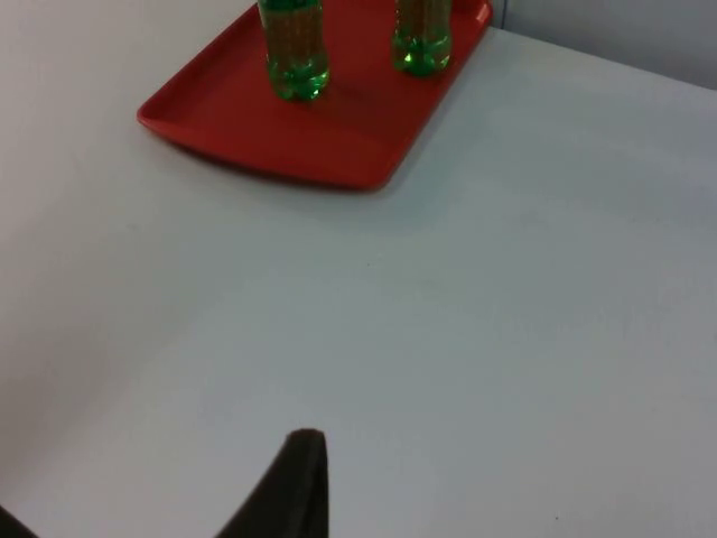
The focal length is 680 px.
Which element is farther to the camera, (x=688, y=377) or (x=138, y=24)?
(x=138, y=24)

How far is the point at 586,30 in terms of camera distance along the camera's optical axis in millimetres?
738

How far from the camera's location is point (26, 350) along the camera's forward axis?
0.486 m

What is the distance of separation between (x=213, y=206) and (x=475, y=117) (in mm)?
264

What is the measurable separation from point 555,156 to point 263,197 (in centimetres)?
26.1

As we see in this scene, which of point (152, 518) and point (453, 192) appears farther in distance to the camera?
point (453, 192)

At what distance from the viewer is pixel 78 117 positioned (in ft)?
2.191

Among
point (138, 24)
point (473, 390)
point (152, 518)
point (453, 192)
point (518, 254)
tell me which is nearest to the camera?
point (152, 518)

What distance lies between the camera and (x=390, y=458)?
424mm

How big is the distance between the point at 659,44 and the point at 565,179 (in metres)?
0.234

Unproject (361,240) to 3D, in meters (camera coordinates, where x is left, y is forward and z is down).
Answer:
(-0.003, 0.551, -0.039)

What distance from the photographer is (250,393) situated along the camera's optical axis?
1.500 ft

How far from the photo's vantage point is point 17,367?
0.476 metres

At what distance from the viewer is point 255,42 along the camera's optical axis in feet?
2.463

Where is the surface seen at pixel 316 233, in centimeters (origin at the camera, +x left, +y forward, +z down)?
(3.3, 55.7, -4.5)

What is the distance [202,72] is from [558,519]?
54.5 centimetres

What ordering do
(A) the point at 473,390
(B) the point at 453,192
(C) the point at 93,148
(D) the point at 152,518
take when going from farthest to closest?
(C) the point at 93,148, (B) the point at 453,192, (A) the point at 473,390, (D) the point at 152,518

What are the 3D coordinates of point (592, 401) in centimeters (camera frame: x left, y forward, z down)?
(-15.3, 44.8, 7.4)

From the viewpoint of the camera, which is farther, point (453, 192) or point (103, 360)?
point (453, 192)

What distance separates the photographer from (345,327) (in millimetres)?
492

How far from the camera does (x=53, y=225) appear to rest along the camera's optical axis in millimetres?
569

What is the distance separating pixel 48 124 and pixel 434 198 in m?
0.377

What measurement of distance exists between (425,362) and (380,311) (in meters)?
0.055
